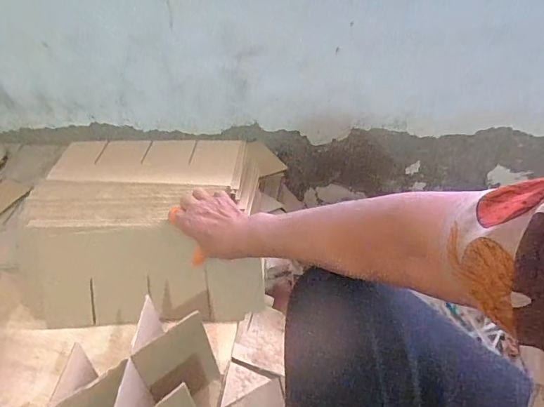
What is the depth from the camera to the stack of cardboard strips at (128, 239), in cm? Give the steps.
Edges: (27, 204), (281, 204)
Physical size parallel to the image plane ≈ 41.1 cm
Size in pixels = 281 - 27 = 254 px
Focal length ≈ 420 px
Distance from the camera = focal length · physical size / size in pixels = 420 · 41.1 / 254 = 68.0 cm
